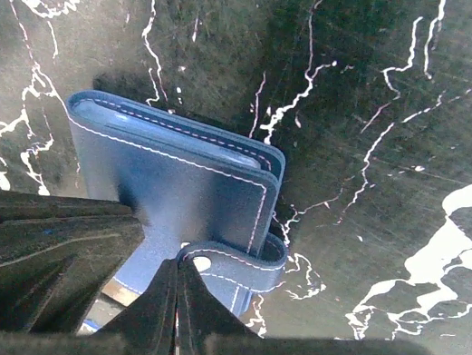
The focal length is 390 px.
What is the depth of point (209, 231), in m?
0.14
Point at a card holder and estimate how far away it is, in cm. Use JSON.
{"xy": [194, 174], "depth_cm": 12.7}
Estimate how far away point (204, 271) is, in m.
0.15
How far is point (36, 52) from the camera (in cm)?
13.8
